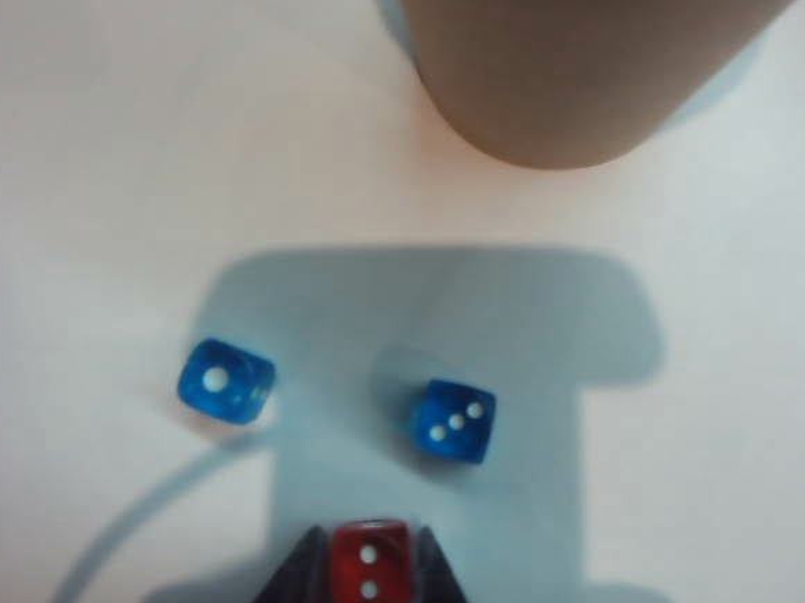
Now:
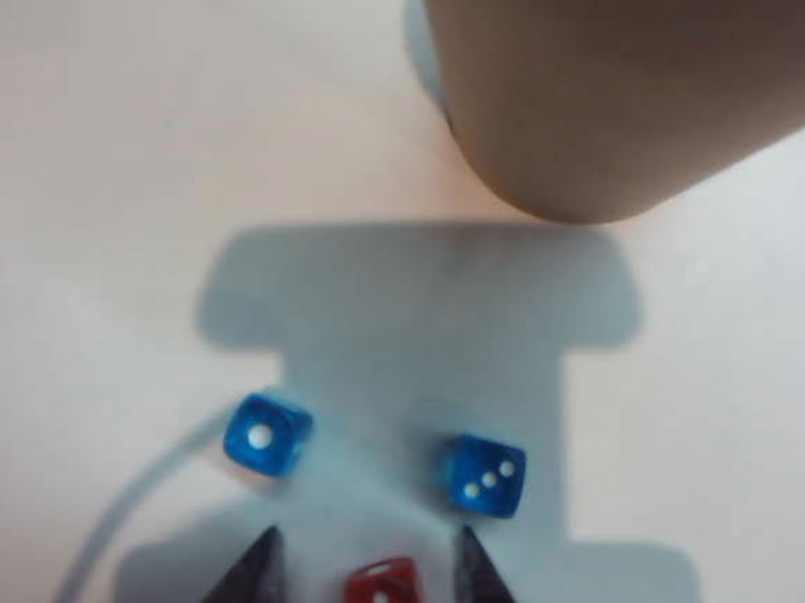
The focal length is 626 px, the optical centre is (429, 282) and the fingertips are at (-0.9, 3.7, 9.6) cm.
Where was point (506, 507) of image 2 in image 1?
[474, 452]
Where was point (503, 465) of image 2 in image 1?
[470, 407]
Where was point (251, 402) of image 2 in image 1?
[207, 344]
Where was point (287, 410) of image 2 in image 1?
[247, 356]
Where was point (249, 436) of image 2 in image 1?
[204, 380]
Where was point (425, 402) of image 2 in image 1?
[392, 351]
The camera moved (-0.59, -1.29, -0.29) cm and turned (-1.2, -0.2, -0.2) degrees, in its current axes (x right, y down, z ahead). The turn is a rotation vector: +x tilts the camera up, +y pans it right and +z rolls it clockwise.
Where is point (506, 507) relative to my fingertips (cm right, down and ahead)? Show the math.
In image 1: (474, 452)
Lens distortion: small
Corrected for the turn = (474, 452) rotated by (1.2, 0.2, 0.2) degrees = (475, 438)
Shift in y = 438 - 507 = -69 px
Pixels from centre = 438 - 282 = 156 px
Depth = (focal length × move down - pixels from centre × move ahead) / shift = (626 × (-1.29) - 156 × (-0.29)) / (-69) = (-807.54 - (-45.24)) / (-69) = -762.3 / (-69) = 11.0 cm
Right of the camera = (x - centre x) × depth / focal length = (506 - 429) × 11.0 / 626 = 1.4 cm
Down from the camera = (y - centre y) × depth / focal length = (507 - 282) × 11.0 / 626 = 4.0 cm
Offset = (right, down, depth) - fingertips = (1.4, 4.0, 11.0) - (-0.9, 3.7, 9.6) = (2.3, 0.3, 1.4) cm
If I closed now, would that point be between the fingertips? maybe
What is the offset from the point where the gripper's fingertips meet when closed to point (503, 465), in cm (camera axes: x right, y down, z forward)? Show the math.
In image 1: (470, 407)
Lens distortion: small
Corrected for the turn = (470, 407) rotated by (1.2, 0.2, 0.2) degrees = (472, 394)
Shift in y = 394 - 465 = -71 px
Pixels from centre = 394 - 282 = 112 px
Depth = (focal length × move down - pixels from centre × move ahead) / shift = (626 × (-1.29) - 112 × (-0.29)) / (-71) = (-807.54 - (-32.48)) / (-71) = -775.06 / (-71) = 10.9 cm
Right of the camera = (x - centre x) × depth / focal length = (503 - 429) × 10.9 / 626 = 1.3 cm
Down from the camera = (y - centre y) × depth / focal length = (465 - 282) × 10.9 / 626 = 3.2 cm
Offset = (right, down, depth) - fingertips = (1.3, 3.2, 10.9) - (-0.9, 3.7, 9.6) = (2.2, -0.5, 1.3) cm
If I closed now, would that point be between the fingertips? maybe
